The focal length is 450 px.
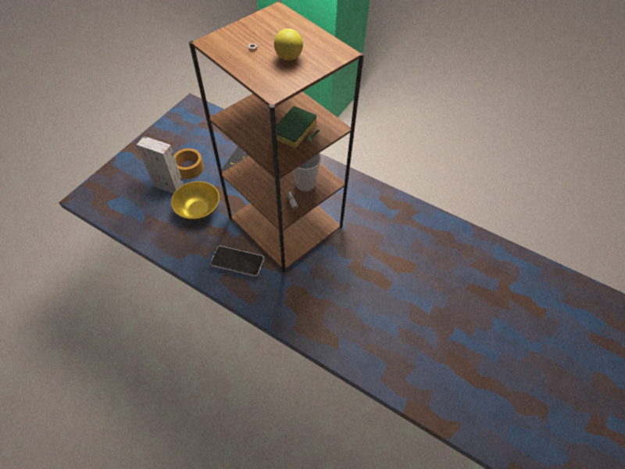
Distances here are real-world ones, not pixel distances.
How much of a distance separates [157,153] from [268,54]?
0.573 meters

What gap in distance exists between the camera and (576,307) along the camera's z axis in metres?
1.277

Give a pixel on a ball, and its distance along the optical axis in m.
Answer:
(288,44), 0.854 m

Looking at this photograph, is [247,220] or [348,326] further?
[247,220]

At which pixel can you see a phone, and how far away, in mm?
[237,261], 1334 mm

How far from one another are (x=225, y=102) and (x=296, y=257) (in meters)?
1.750

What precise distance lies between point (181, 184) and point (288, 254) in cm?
43.8

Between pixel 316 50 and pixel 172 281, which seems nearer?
pixel 316 50

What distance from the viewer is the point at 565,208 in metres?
2.364

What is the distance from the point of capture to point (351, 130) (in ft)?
3.547

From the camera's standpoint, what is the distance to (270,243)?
1.371m

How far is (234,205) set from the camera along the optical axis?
1460 millimetres

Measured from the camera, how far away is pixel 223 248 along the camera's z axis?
1.357 m

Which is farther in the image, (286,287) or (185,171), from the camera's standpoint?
(185,171)

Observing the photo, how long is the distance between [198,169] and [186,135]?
0.661ft

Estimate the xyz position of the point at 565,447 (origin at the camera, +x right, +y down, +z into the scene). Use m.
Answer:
(0.598, 0.504, 1.073)

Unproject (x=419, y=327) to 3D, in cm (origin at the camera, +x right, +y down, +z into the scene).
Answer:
(29.0, 25.4, 123.6)

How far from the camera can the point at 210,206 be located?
1448 mm

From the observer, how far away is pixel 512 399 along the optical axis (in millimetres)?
1133

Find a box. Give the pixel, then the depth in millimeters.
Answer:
(160,164), 1373 millimeters
